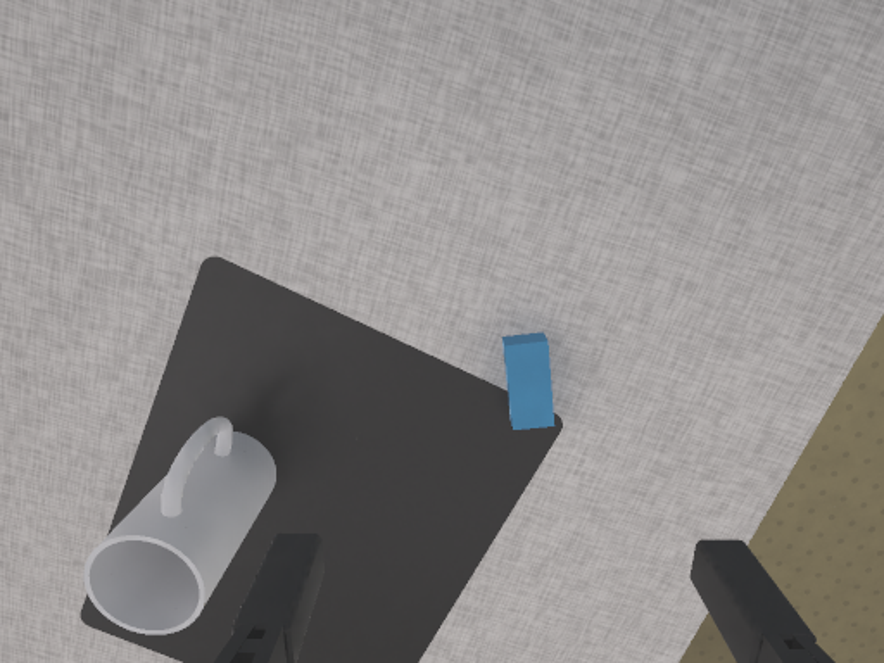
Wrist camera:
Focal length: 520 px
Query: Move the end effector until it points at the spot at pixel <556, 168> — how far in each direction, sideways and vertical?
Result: Right by 5.3 centimeters and up by 6.2 centimeters.
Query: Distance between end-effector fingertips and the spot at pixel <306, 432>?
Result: Around 30.5 centimeters.
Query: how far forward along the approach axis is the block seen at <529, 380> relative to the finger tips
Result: Around 23.6 centimeters.
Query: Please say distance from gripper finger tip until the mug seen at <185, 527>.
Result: Around 25.2 centimeters.
